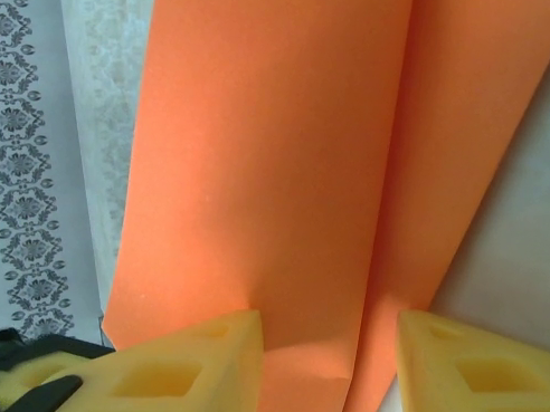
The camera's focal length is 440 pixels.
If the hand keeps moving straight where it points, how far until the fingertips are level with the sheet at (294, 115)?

1.0 cm.

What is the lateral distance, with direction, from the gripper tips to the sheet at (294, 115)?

Something like 0.7 cm to the left.

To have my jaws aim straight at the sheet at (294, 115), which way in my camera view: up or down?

It's up.

